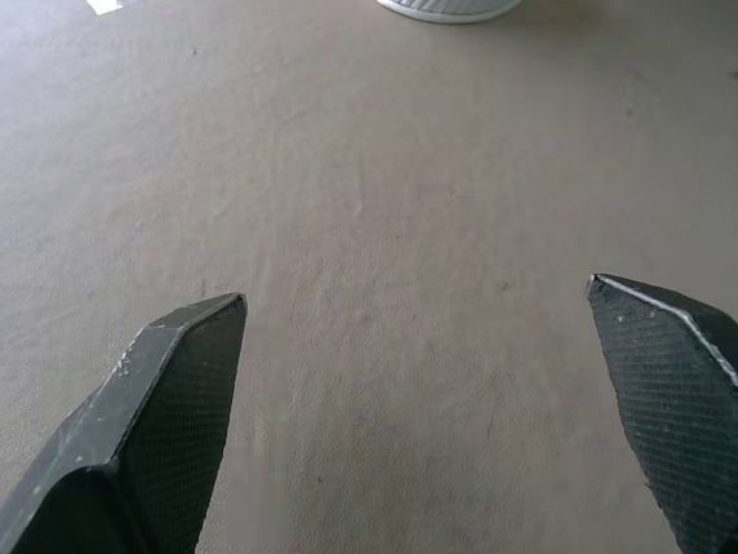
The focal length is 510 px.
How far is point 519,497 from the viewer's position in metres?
0.100

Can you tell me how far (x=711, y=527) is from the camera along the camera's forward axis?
0.212 ft

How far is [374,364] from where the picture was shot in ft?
0.380

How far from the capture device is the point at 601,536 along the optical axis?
95 millimetres

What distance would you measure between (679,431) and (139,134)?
15.2cm

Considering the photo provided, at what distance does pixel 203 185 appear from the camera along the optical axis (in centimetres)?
14.3

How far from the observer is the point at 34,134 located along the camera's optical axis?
15.0cm

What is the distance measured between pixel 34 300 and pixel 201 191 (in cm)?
4.9

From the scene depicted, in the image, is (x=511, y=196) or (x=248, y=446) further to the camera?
(x=511, y=196)

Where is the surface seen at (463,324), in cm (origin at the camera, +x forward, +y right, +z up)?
(12.3, 2.3, -1.1)

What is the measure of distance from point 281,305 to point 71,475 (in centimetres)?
7.0

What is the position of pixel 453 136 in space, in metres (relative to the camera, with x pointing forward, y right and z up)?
(0.160, 0.026, 0.044)

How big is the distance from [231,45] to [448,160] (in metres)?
0.090

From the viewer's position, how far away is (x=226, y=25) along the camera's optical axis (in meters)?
0.188

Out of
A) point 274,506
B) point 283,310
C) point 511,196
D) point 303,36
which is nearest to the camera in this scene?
point 274,506

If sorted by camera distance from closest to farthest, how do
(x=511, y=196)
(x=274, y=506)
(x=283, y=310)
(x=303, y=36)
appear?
(x=274, y=506) → (x=283, y=310) → (x=511, y=196) → (x=303, y=36)

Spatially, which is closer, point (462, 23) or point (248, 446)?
point (248, 446)

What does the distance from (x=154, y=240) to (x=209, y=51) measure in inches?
3.32

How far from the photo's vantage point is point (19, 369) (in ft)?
0.357

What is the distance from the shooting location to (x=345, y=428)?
4.20 inches

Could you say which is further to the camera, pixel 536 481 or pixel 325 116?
pixel 325 116

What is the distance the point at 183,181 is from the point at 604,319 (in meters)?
0.112

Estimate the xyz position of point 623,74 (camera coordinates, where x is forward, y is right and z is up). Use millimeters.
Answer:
(184, 92, 73)
